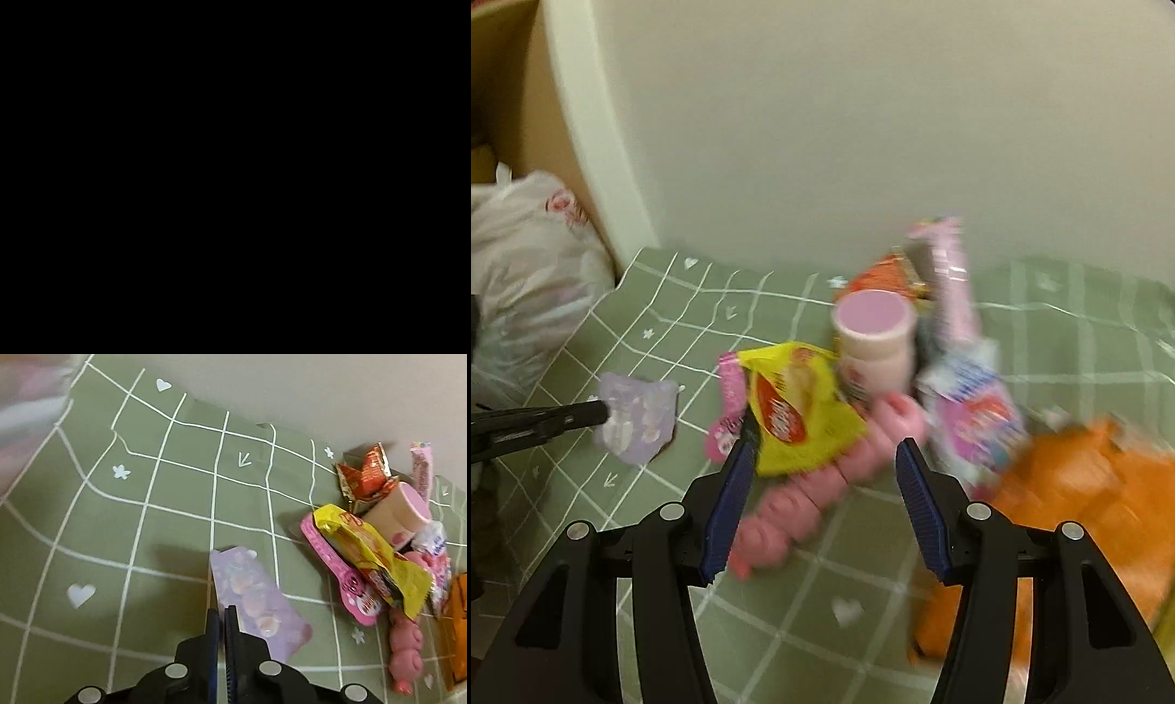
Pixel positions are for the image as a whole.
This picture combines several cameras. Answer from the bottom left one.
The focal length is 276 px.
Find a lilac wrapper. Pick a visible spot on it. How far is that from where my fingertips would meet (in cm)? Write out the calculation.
Where the fingertips would meet: at (217, 626), depth ≈ 13.1 cm
Lilac wrapper: at (252, 599), depth ≈ 15.6 cm
Forward = object depth − fingertip depth = 15.6 − 13.1 = 2.5 cm
Right of the fingertips ≈ 2.0 cm
Down from the fingertips ≈ -0.9 cm
Straight-line distance = √(forward² + right² + down²) = √(2.5² + 2.0² + (-0.9)²) = 3.3 cm
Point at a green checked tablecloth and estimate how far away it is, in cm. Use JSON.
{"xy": [51, 588], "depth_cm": 12.5}
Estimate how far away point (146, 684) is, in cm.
7.1
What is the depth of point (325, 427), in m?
0.246
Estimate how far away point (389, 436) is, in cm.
24.5
